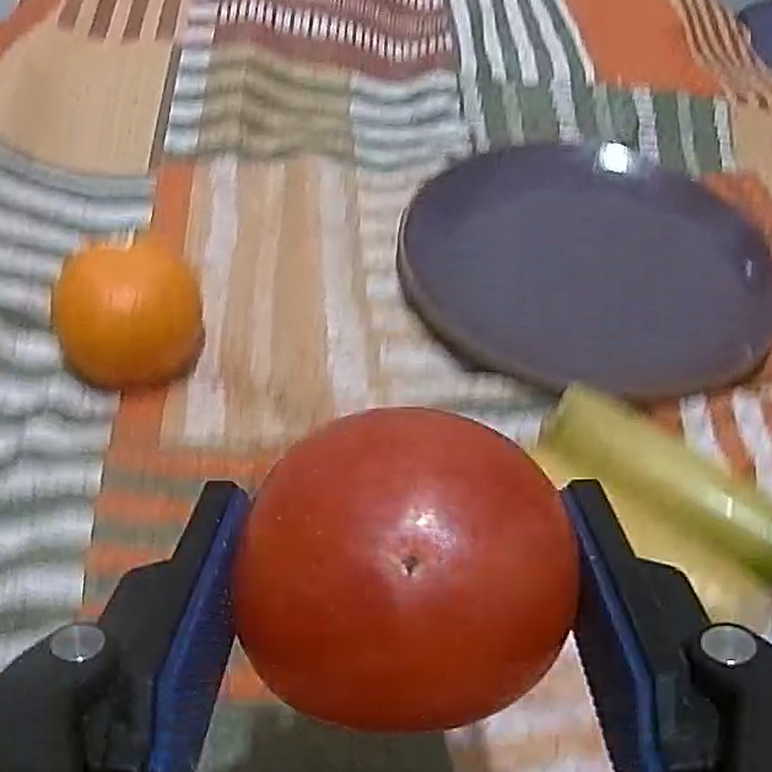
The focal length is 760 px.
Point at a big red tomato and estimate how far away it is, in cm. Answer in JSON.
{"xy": [405, 563], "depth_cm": 8.5}
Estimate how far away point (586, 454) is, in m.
0.260
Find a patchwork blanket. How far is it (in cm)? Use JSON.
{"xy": [281, 104], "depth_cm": 45.6}
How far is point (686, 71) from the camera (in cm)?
55.3
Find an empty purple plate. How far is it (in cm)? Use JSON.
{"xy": [590, 271], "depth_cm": 37.2}
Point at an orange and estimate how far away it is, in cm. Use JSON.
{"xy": [125, 311], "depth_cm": 28.9}
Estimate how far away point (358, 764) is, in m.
0.184
